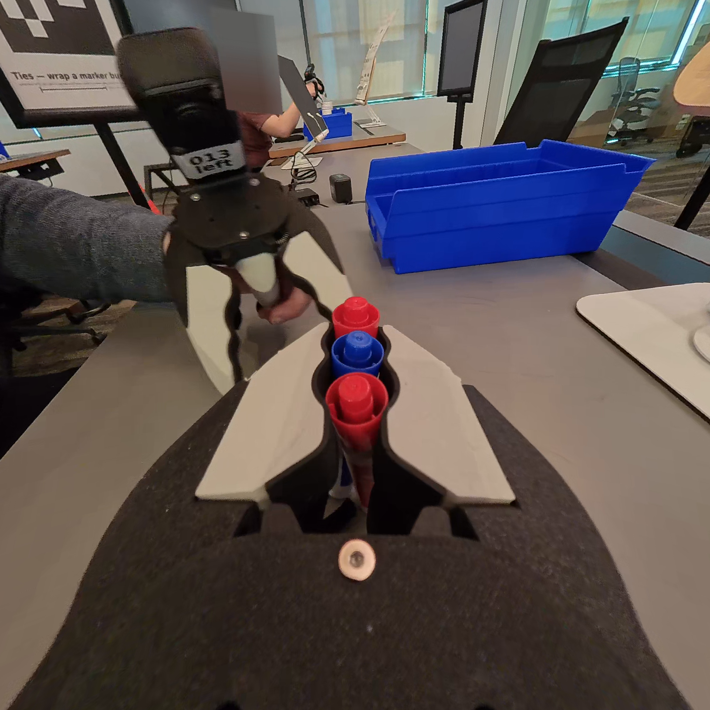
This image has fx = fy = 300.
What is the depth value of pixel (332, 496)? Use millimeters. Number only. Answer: 176
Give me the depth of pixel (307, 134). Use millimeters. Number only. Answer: 1814
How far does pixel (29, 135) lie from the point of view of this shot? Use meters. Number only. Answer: 3.574
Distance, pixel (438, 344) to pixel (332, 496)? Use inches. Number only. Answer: 6.6
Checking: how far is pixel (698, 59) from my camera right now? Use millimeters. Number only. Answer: 229
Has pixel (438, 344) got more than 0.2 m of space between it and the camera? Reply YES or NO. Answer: YES
